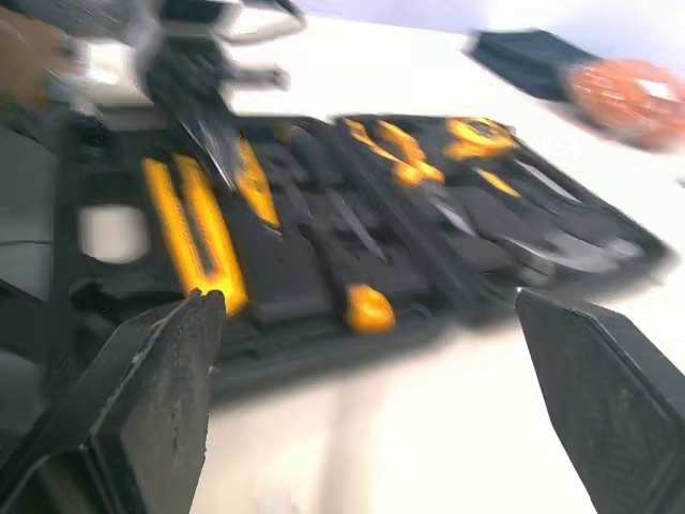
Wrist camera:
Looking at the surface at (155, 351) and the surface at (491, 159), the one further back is the surface at (491, 159).
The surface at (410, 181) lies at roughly 31.2 centimetres from the camera.
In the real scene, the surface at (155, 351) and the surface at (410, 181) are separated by 26.9 centimetres, point to point.
